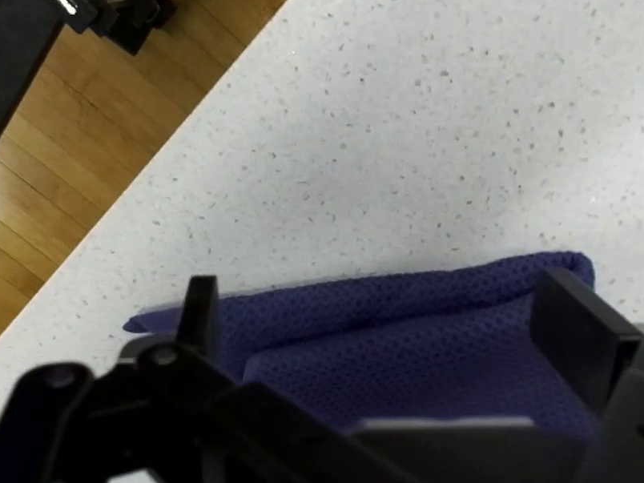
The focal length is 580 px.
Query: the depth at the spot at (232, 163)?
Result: 28.7 centimeters
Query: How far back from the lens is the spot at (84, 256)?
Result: 30.8 centimeters
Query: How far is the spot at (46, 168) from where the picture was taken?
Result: 119.4 centimeters
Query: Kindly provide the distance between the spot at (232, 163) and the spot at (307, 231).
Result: 5.3 centimeters
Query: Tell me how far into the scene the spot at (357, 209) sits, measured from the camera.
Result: 29.9 centimeters
